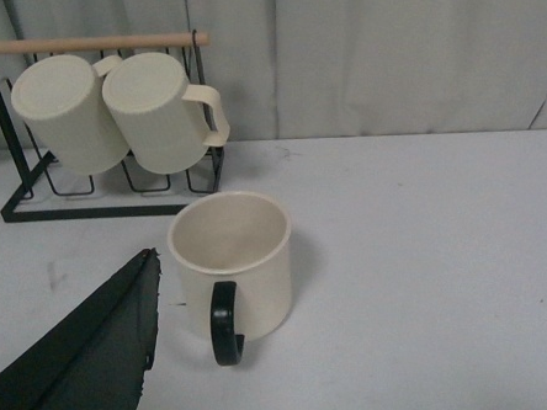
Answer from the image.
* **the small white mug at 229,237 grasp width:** 3.2 in
